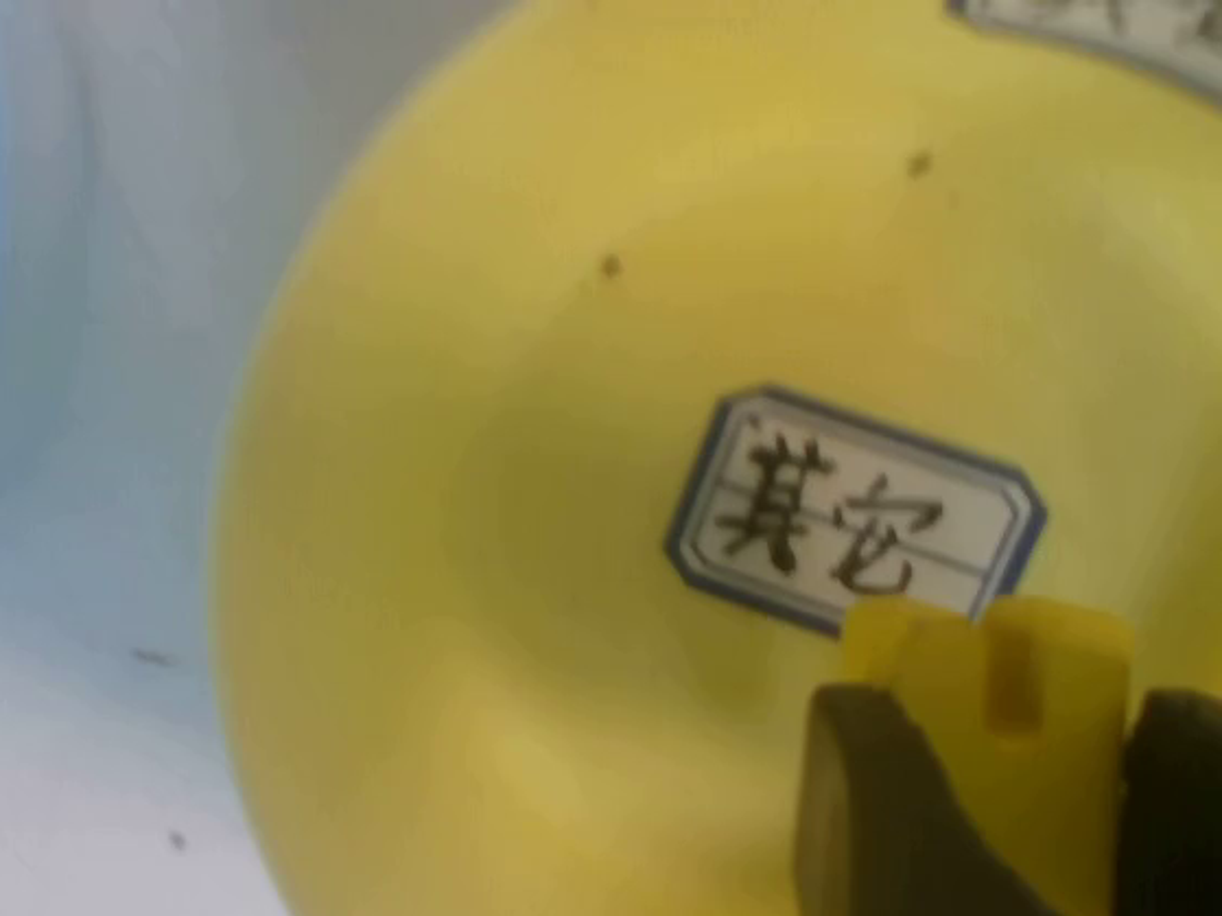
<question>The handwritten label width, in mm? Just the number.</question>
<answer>24</answer>
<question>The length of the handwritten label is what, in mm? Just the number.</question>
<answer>38</answer>
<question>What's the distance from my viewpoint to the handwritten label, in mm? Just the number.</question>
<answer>148</answer>
